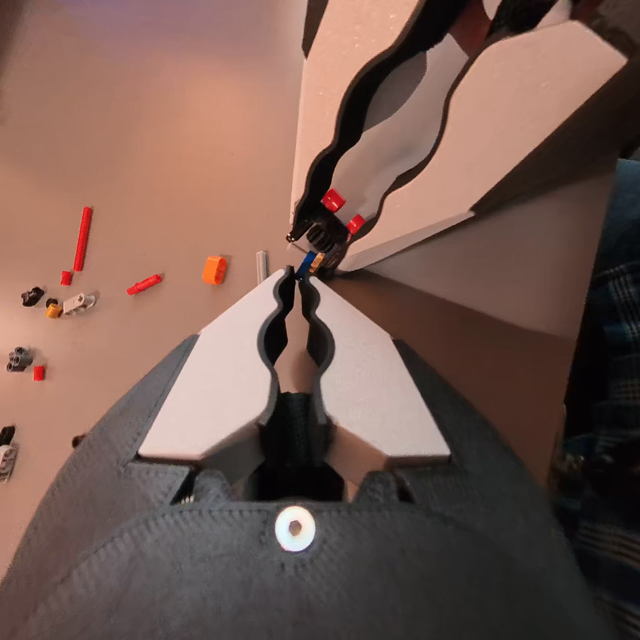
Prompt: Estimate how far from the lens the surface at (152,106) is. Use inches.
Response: Maybe 8.4 inches.

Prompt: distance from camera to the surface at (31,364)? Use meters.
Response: It's about 0.210 meters away.

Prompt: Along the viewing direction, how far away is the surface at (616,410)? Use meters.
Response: Depth: 0.144 meters.

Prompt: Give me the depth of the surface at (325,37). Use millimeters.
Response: The depth is 90 millimeters.

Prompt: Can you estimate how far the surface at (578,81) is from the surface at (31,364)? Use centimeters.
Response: They're about 30.5 centimeters apart.

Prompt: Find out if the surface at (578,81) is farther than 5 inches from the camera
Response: no

